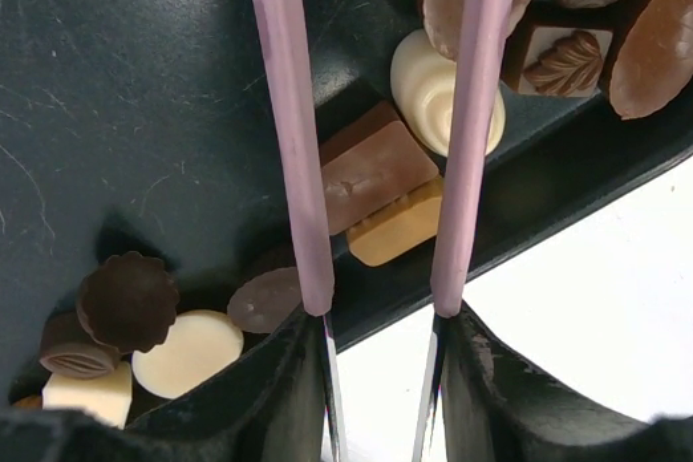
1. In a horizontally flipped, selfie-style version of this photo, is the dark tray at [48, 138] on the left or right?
right
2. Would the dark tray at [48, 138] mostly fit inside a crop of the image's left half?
yes
